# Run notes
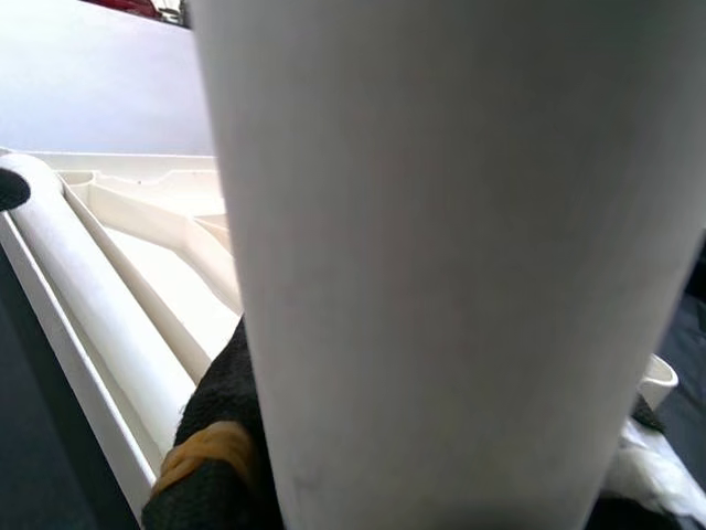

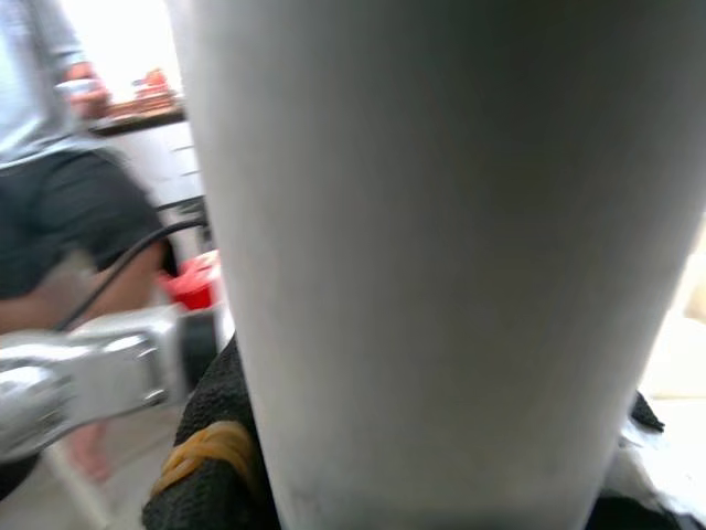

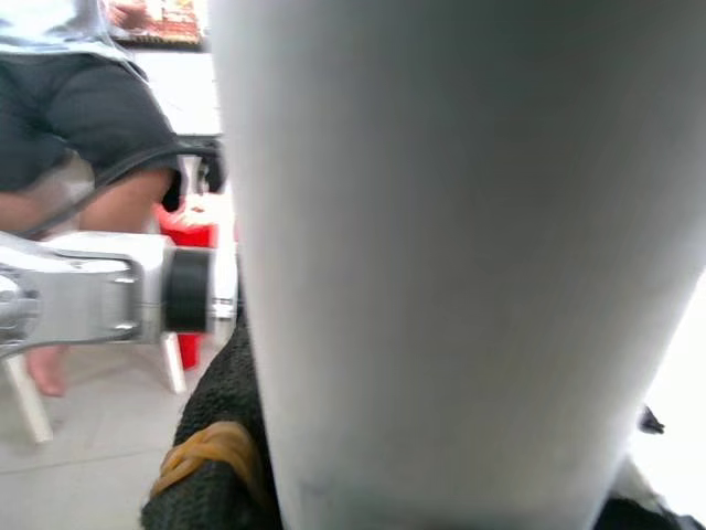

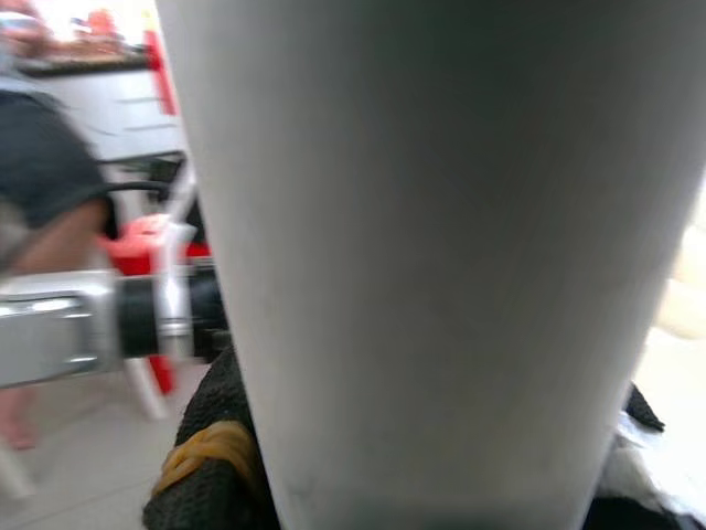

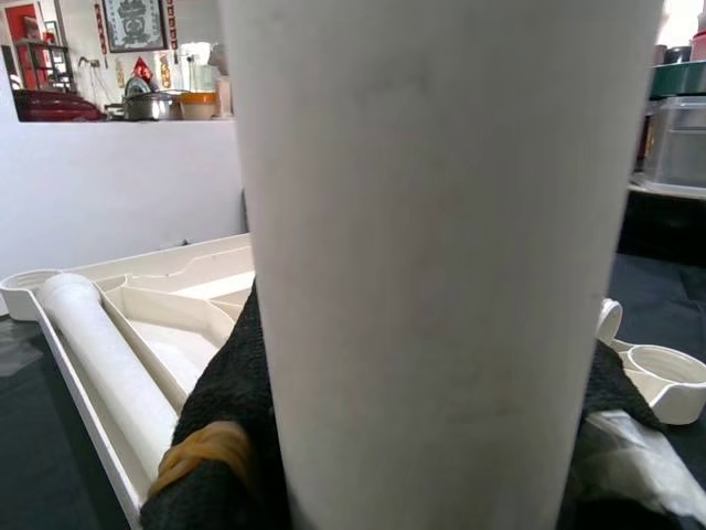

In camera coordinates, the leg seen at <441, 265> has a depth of 2.0 inches.
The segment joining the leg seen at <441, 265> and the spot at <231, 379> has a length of 1.4 inches.
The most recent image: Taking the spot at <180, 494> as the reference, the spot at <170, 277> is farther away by 17.2 inches.
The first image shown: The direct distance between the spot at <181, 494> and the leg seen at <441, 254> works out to 1.9 inches.
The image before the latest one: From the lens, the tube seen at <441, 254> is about 2.0 inches away.
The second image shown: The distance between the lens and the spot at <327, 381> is 2.4 inches.
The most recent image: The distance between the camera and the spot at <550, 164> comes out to 1.9 inches.
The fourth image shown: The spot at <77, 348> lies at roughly 9.0 inches from the camera.
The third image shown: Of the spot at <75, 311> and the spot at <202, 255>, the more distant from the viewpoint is the spot at <202, 255>.
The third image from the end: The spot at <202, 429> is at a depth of 2.6 inches.
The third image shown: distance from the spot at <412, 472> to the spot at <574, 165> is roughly 1.9 inches
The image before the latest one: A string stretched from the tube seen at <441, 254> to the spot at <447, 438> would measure 1.1 inches.
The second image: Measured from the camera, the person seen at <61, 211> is 35.8 inches away.
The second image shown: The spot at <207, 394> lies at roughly 2.7 inches from the camera.
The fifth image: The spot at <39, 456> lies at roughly 10.8 inches from the camera.
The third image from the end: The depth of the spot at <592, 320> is 2.1 inches.
